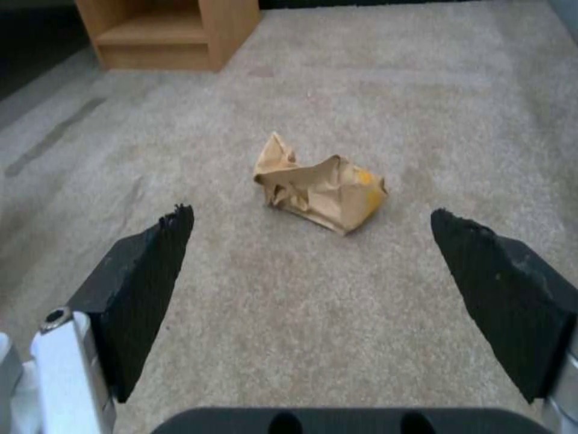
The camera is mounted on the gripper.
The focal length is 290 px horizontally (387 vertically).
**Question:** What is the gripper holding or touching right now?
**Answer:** The gripper is open and isn't holding anything.

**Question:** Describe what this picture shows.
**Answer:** A crumpled piece of brown paper with a yellow-orange patch lies on a beige carpet between the open dark fingers of a gripper, with a piece of wooden furniture in the background.

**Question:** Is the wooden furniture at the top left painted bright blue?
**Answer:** No, the furniture at the top left is a light brown wood color.

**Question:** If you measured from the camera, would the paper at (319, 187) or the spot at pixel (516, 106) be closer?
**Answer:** the paper at (319, 187)

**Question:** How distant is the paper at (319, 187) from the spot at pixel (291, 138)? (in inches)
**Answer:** roughly 6.1in

